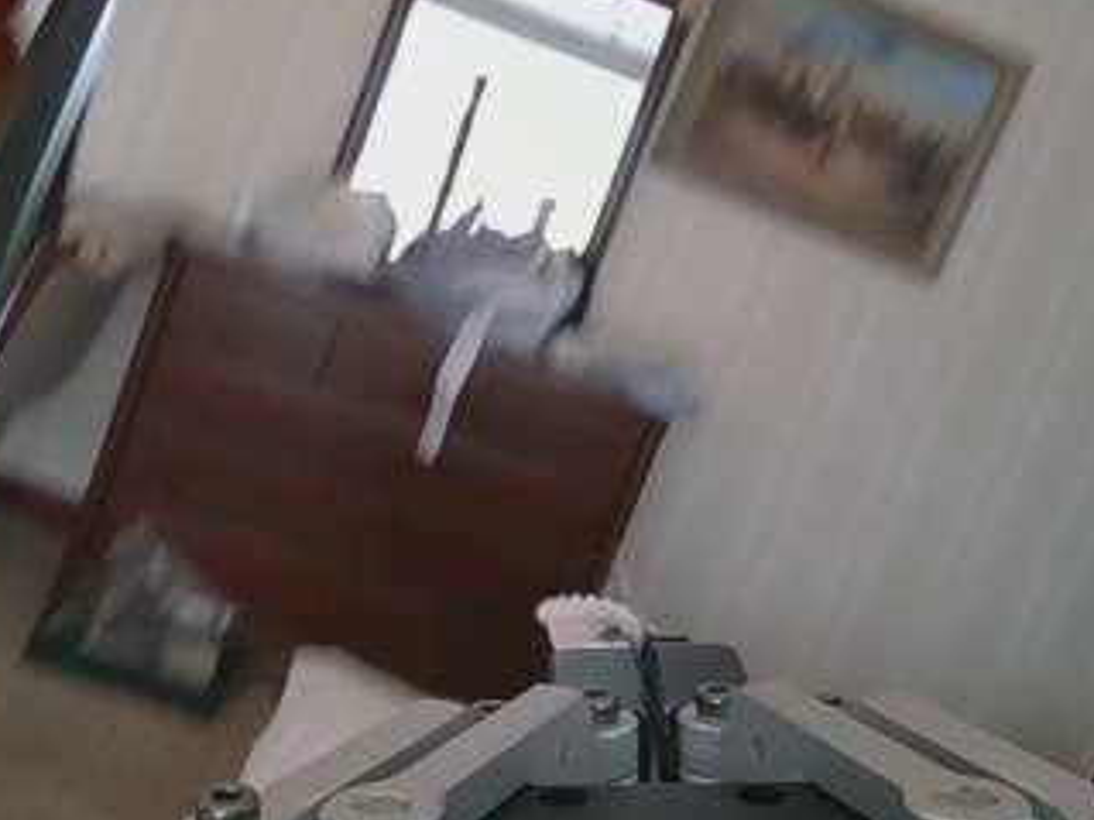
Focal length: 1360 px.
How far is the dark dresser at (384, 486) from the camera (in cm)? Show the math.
Actual size ≈ 113.9 cm
Edges: (119, 409), (613, 554)
Size in pixels = √((613 − 119)² + (554 − 409)²) = 515 px
Depth = focal length × actual size ÷ size in pixels = 1360 × 113.9 ÷ 515 = 300.8 cm
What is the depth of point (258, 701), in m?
2.906
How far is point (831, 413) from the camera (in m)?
3.562
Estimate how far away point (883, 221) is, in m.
3.488
